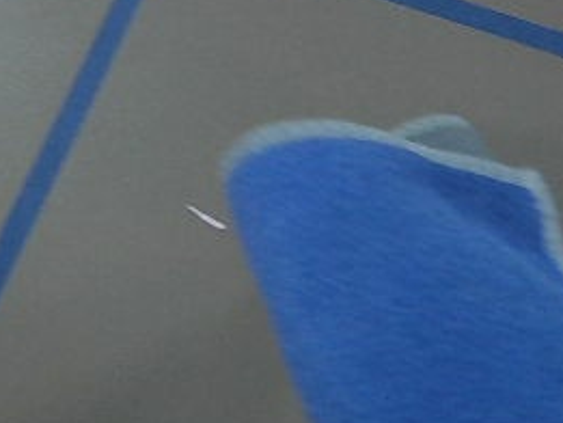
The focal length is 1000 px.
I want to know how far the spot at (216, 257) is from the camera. about 34.9 cm
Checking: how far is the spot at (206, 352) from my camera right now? about 33.9 cm
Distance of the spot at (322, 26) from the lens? about 37.9 cm
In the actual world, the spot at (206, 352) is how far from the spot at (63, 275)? about 5.7 cm
